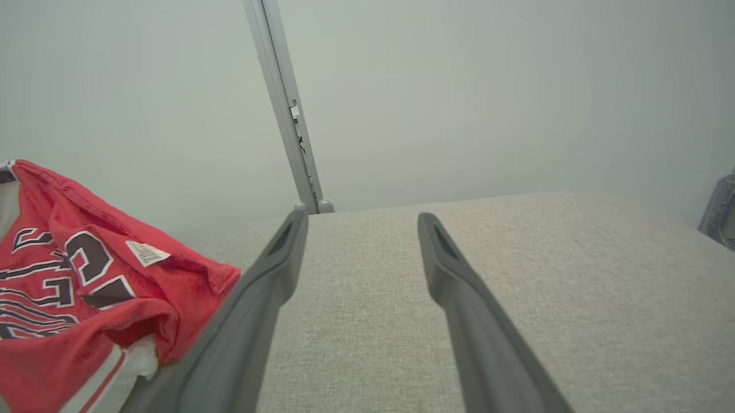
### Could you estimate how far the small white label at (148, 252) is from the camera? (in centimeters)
22.1

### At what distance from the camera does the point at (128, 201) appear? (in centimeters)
79.9

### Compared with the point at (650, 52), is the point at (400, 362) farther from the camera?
No.

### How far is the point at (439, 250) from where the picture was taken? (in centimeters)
8.8

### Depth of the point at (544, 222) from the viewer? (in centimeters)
33.2

